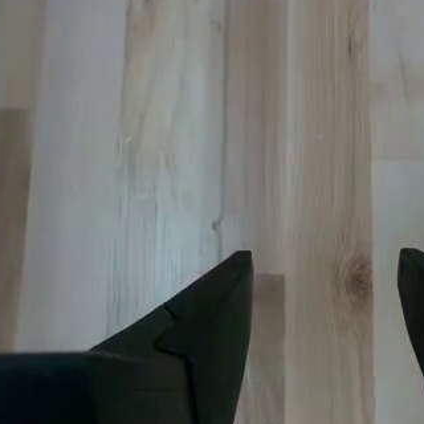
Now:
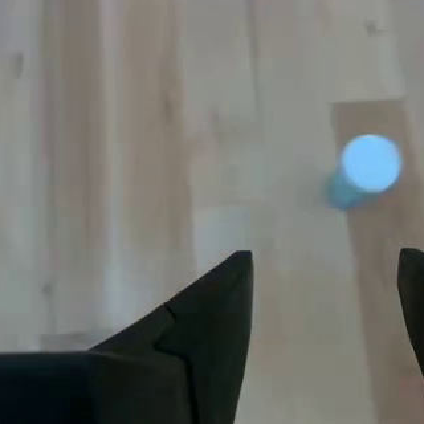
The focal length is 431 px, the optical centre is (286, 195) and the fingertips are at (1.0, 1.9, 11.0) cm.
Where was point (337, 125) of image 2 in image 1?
out of view
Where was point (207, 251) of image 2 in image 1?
[384, 206]
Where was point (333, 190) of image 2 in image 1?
out of view
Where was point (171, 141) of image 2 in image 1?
[353, 84]
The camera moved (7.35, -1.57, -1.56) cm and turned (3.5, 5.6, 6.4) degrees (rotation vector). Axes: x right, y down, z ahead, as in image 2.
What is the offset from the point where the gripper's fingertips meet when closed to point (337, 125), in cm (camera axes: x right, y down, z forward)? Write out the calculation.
Match in image 1: out of view, so can't triangulate
Depth by eye ≈ 26.0 cm
Right of the camera = (x - centre x) × depth / focal length = (337 - 286) × 26.0 / 431 = 3.1 cm
Down from the camera = (y - centre y) × depth / focal length = (125 - 195) × 26.0 / 431 = -4.2 cm
From the fingertips = (right, down, depth) - fingertips = (3.1, -4.2, 26.0) - (1.0, 1.9, 11.0) = (2.1, -6.1, 15.0) cm
If I closed now, would that point be between the fingertips? no
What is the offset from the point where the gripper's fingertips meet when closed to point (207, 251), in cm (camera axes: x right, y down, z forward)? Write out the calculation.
Match in image 1: (384, 206)
Lens distortion: small
Corrected for the turn = (384, 206) rotated by (-3.5, -5.6, -6.4) degrees = (343, 223)
Parallax in x = 343 - 207 = 136 px
Pixels from centre = 343 - 286 = 57 px
Depth = (focal length × move right - pixels from centre × move ahead) / parallax = (431 × 7.35 - 57 × (-1.56)) / 136 = (3167.85 - (-88.92)) / 136 = 3256.77 / 136 = 23.9 cm
Right of the camera = (x - centre x) × depth / focal length = (207 - 286) × 23.9 / 431 = -4.4 cm
Down from the camera = (y - centre y) × depth / focal length = (251 - 195) × 23.9 / 431 = 3.1 cm
From the fingertips = (right, down, depth) - fingertips = (-4.4, 3.1, 23.9) - (1.0, 1.9, 11.0) = (-5.4, 1.2, 12.9) cm
If I closed now, would that point be between the fingertips? no
